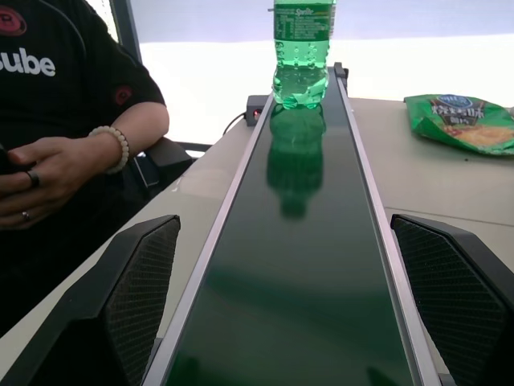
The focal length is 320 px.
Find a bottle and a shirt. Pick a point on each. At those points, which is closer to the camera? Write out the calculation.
Bottle: pixel (303, 22), depth ≈ 31.2 cm
Shirt: pixel (68, 80), depth ≈ 57.4 cm
Compare the depths: 31.2 < 57.4
Closer: bottle
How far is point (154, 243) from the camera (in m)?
0.083
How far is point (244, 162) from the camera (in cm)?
24.5
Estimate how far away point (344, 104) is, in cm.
37.8
